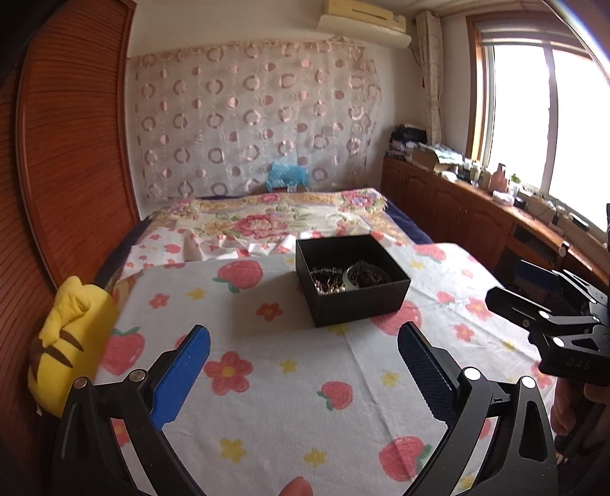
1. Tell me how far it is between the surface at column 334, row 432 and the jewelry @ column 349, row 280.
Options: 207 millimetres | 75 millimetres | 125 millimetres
207 millimetres
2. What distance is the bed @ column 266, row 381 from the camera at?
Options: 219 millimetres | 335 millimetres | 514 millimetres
219 millimetres
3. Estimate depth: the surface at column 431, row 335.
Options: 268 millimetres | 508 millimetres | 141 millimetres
268 millimetres
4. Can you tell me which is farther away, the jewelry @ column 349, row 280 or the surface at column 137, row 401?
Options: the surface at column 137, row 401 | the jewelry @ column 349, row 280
the jewelry @ column 349, row 280
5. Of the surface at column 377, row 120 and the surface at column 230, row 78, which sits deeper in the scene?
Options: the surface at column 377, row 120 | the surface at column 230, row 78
the surface at column 377, row 120
